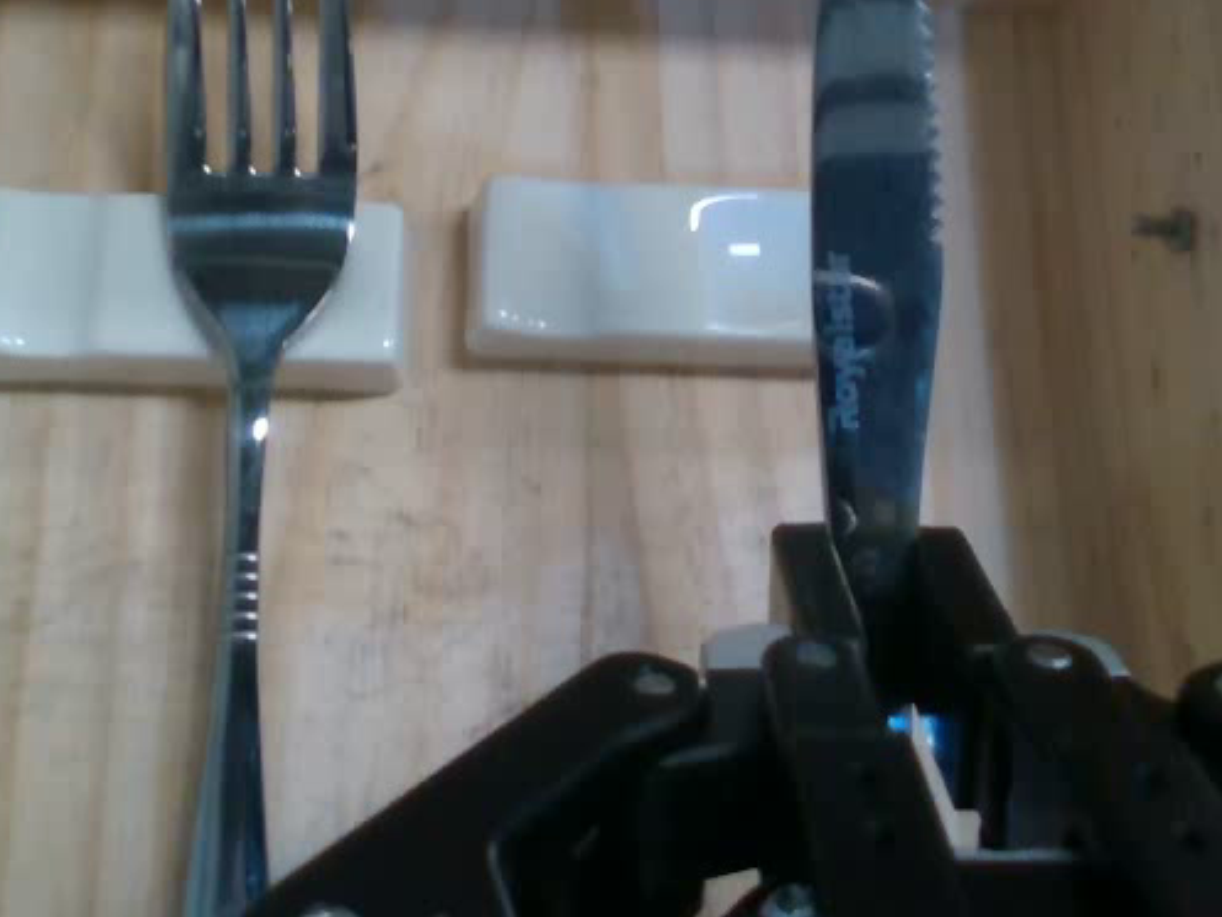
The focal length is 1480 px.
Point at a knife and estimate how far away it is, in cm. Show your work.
Location: (879, 249)
Endpoints: (812, 202), (938, 202)
Size in pixels = 938 - 812 = 126 px
Real size ≈ 1.5 cm
Distance = focal length * real size / size in pixels = 1480 * 1.5 / 126 = 17.6 cm
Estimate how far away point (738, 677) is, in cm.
14.4
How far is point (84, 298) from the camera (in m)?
0.25
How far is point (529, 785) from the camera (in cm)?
11.9
